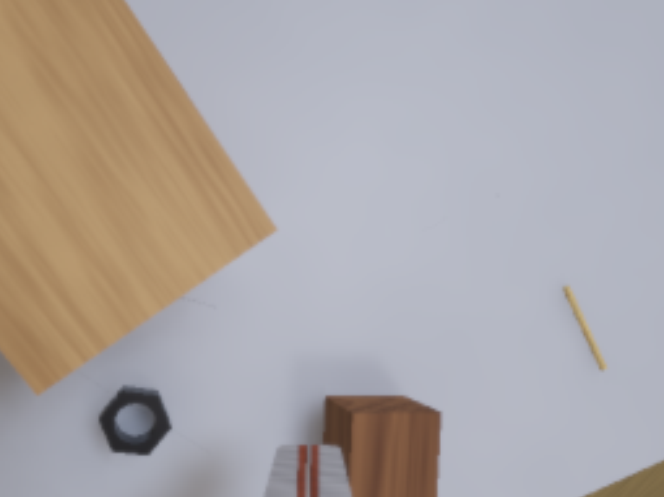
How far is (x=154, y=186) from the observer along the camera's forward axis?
12.1 cm

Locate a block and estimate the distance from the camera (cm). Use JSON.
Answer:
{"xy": [35, 149], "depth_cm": 11.5}

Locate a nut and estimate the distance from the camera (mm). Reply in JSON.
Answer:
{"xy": [134, 441], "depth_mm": 182}

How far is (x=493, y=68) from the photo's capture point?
235mm

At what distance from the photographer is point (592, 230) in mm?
244

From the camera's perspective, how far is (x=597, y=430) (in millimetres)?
241

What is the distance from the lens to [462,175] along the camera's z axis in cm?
22.9

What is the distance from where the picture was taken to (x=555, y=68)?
0.24m

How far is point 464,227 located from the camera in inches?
8.98

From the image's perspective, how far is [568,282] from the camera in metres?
0.24
